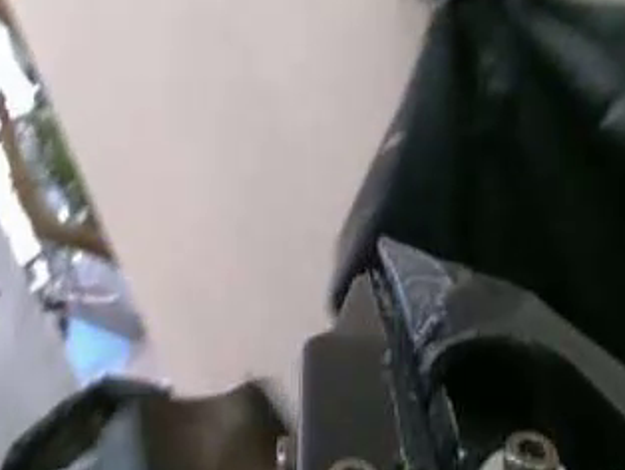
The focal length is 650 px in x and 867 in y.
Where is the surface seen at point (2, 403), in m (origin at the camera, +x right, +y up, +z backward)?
(-0.631, -0.258, -1.293)

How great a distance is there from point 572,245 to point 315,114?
0.240 m

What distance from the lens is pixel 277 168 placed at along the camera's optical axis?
1.973 ft

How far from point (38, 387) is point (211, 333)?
775 mm

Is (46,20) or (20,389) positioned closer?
(46,20)

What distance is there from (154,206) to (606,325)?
504 mm

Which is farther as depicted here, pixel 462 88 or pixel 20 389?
pixel 20 389

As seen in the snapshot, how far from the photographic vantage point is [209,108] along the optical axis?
0.628 meters

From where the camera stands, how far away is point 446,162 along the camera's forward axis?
425 millimetres

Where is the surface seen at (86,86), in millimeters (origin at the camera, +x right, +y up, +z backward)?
(-256, 124, -742)

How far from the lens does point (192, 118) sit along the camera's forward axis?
64.8 centimetres

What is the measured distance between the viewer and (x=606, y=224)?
0.369 m

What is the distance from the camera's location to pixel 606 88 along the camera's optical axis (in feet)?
1.147

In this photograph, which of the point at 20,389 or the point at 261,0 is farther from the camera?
the point at 20,389

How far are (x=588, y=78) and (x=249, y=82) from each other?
31.2 cm

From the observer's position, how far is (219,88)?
61.2 centimetres

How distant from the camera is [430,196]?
43.7 cm
